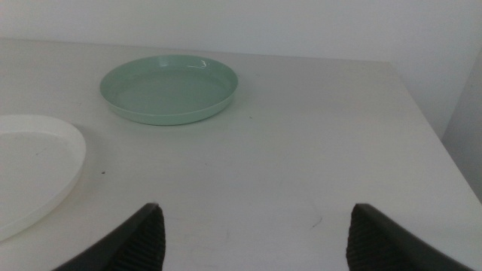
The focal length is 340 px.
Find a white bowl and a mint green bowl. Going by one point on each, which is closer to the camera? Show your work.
White bowl: pixel (31, 169), depth ≈ 33.8 cm
Mint green bowl: pixel (169, 89), depth ≈ 48.6 cm
Comparison: 33.8 < 48.6
Closer: white bowl
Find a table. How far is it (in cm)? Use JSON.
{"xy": [316, 150], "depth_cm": 38.4}
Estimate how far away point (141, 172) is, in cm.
34.4
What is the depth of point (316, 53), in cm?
60.6
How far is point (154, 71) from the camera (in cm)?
52.6
